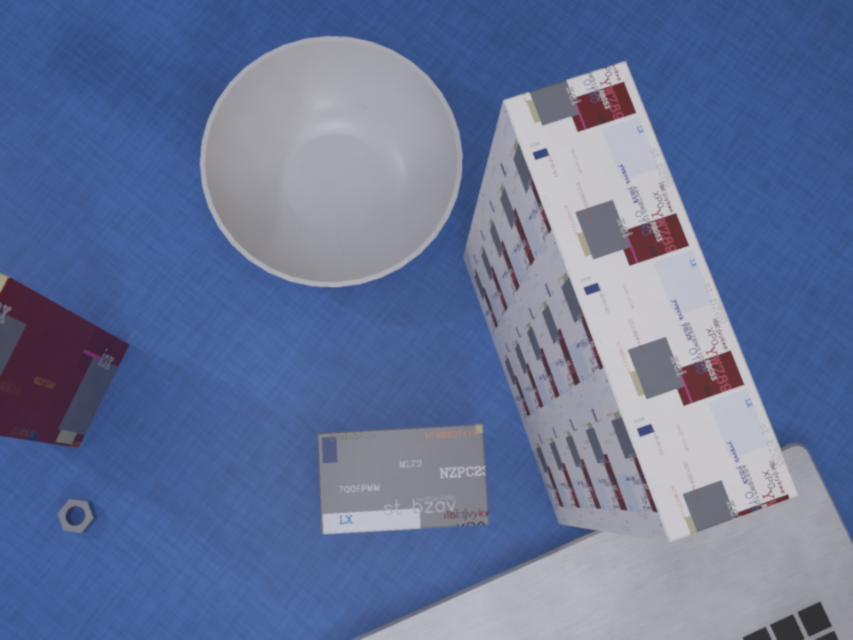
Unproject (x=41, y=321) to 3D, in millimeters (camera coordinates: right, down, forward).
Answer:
(-193, 1, 510)

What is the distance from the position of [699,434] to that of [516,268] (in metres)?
0.145

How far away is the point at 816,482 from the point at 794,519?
28mm

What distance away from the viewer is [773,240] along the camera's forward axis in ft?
2.238

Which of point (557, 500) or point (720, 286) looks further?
point (720, 286)

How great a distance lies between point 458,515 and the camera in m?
0.593

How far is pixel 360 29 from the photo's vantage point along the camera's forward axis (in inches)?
27.60

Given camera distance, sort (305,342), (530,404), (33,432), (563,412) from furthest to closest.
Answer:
(305,342) > (530,404) > (33,432) > (563,412)

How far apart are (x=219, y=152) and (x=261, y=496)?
22.0cm

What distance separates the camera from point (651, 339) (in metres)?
0.392

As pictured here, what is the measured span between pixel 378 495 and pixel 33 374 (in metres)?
0.202

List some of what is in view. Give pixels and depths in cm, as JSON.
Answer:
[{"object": "bowl", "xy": [330, 161], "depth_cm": 68.0}, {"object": "box", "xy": [614, 321], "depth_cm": 39.3}]

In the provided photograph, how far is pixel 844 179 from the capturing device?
2.267 feet

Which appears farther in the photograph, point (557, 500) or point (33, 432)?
point (557, 500)

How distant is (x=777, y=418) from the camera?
0.662 metres

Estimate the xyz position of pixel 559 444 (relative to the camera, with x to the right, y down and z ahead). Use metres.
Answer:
(0.071, 0.067, 0.547)

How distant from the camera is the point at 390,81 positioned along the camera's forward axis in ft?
2.169

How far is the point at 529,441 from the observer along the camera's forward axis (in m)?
0.655
